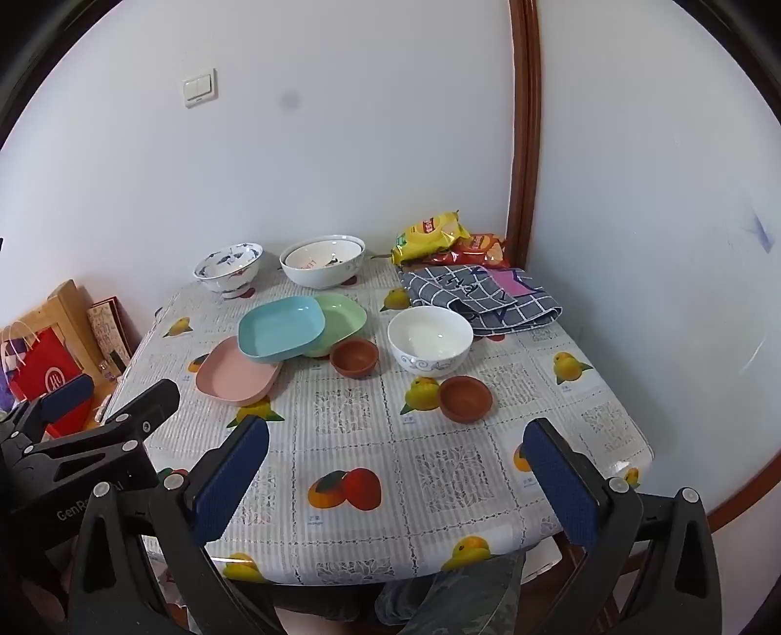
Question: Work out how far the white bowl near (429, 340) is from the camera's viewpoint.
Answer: Roughly 48.0 cm

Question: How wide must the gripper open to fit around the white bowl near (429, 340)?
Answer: Roughly 12.0 cm

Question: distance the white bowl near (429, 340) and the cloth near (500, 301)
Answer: Roughly 17.3 cm

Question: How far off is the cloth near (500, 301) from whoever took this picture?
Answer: Roughly 54.5 cm

